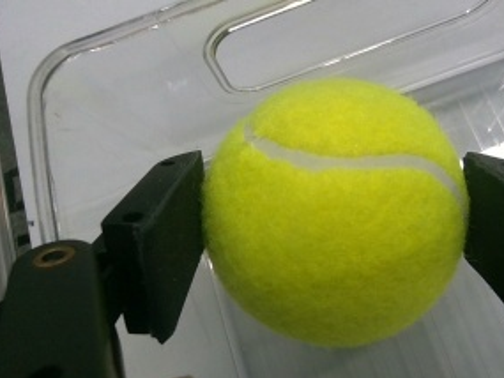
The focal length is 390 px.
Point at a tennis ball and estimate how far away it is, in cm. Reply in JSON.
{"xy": [336, 204], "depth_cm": 6.4}
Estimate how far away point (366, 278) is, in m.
0.068
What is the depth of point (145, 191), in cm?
8.0
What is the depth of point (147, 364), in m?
0.133
